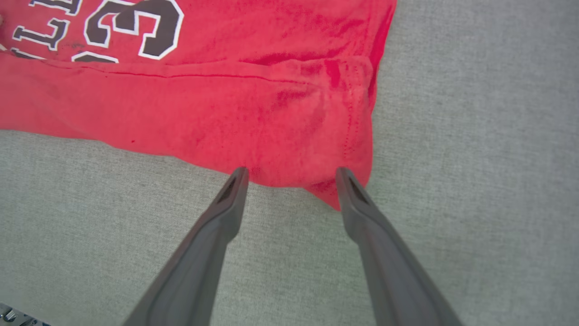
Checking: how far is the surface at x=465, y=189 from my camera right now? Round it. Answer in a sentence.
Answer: The surface at x=465, y=189 appears at a camera distance of 14 centimeters.
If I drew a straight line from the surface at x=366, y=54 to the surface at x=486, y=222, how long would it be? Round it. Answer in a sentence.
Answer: The estimated distance from the surface at x=486, y=222 to the surface at x=366, y=54 is 13 centimeters.
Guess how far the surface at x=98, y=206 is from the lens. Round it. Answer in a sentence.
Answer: The surface at x=98, y=206 is at a depth of 16 centimeters.
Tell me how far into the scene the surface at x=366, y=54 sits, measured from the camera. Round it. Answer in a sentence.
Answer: From the viewpoint of this photo, the surface at x=366, y=54 is 14 centimeters away.
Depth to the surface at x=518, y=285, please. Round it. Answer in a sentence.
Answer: The surface at x=518, y=285 sits 13 centimeters from the camera.
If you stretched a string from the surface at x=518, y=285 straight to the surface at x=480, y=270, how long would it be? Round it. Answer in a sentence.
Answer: The distance from the surface at x=518, y=285 to the surface at x=480, y=270 is 3 centimeters.
